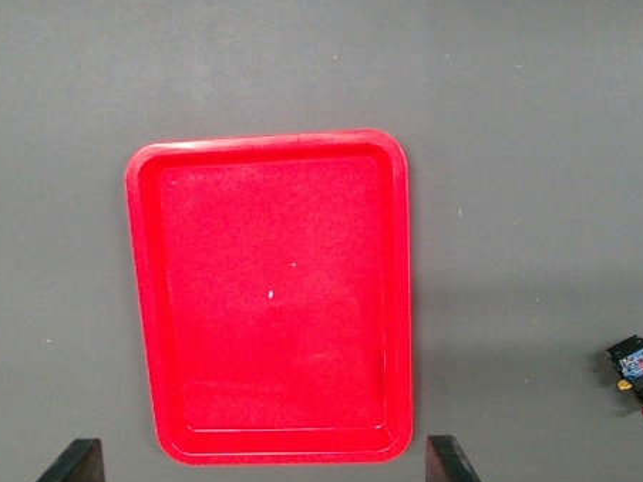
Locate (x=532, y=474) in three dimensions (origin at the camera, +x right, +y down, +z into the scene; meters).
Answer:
(0.225, 0.250, 0.584)

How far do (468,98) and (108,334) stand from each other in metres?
0.434

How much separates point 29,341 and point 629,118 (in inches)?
25.31

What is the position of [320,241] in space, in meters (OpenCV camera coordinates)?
(-0.001, 0.000, 0.548)

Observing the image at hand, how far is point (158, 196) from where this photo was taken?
544mm

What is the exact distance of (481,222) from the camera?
54.2cm

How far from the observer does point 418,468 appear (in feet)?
1.925

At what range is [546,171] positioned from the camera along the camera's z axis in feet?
1.745

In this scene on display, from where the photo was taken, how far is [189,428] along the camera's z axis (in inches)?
22.94

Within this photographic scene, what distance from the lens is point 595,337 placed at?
1.828ft

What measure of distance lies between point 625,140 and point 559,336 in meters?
0.197

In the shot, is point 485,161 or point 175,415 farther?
point 175,415

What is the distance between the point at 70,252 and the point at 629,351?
1.859 ft

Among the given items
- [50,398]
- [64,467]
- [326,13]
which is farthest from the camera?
[50,398]

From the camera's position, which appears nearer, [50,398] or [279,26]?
[279,26]

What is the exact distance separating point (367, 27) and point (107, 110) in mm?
261

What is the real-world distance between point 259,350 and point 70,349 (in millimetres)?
207

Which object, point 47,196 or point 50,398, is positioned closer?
point 47,196

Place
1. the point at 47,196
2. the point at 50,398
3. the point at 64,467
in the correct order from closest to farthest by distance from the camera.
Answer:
the point at 64,467
the point at 47,196
the point at 50,398

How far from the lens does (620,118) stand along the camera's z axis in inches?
20.53

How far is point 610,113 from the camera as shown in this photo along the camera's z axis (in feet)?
1.709

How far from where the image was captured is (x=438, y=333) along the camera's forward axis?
0.561 m

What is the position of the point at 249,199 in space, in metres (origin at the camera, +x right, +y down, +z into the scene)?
(-0.071, -0.040, 0.544)
